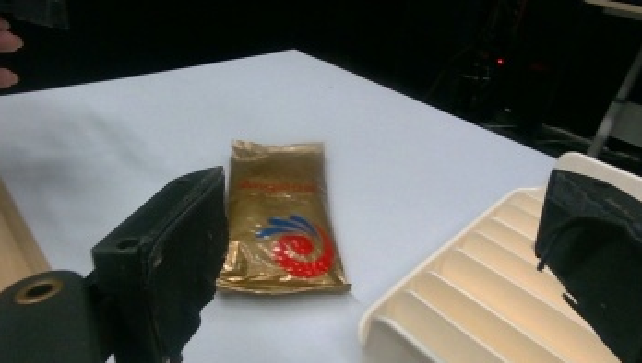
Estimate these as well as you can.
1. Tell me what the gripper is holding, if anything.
Nothing
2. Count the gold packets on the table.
One
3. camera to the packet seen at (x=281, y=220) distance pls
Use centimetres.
31.1
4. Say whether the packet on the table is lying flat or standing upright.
It is lying flat on the table.
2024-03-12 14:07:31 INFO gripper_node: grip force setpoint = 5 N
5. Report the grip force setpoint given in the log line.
5 N
